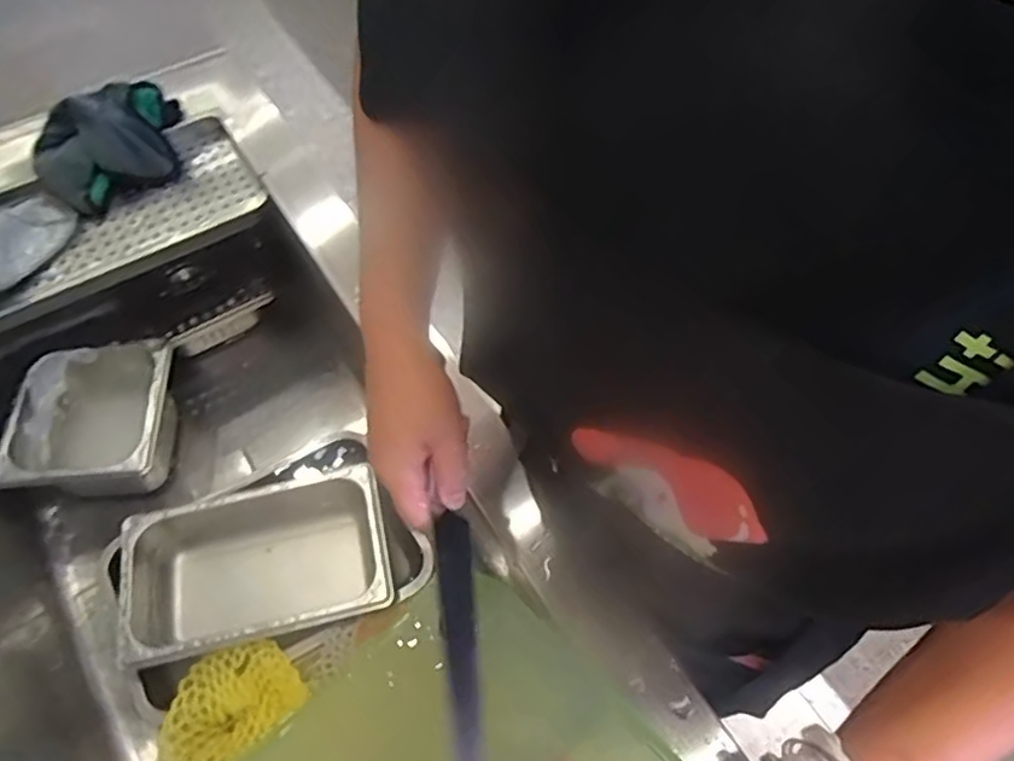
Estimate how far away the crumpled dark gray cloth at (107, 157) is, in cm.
76.8
